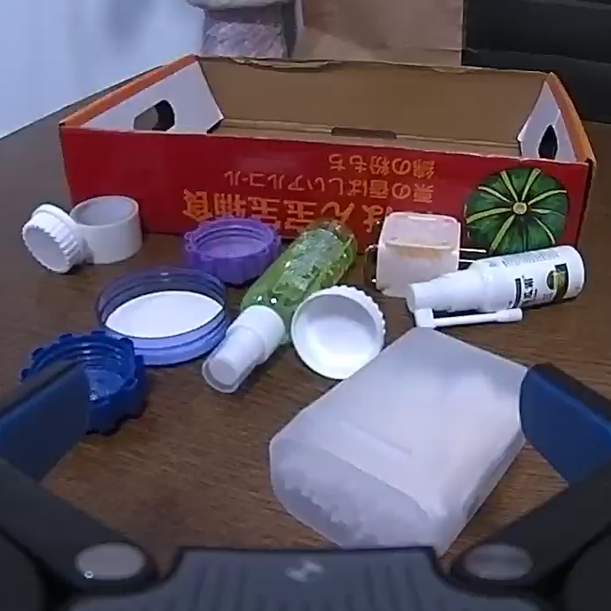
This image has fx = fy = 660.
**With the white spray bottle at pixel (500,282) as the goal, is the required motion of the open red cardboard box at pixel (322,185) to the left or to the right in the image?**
right

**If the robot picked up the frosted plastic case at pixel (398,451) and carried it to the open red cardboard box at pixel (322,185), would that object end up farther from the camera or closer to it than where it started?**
farther

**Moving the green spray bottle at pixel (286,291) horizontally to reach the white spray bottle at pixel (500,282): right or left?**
right

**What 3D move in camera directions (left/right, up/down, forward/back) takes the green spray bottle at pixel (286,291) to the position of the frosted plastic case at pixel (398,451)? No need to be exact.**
4 centimeters to the right, 4 centimeters down and 12 centimeters back

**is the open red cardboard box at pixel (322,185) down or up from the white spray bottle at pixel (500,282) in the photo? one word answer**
up

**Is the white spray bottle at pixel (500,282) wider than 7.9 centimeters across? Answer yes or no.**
no

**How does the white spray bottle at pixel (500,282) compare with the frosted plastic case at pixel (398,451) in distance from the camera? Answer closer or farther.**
farther

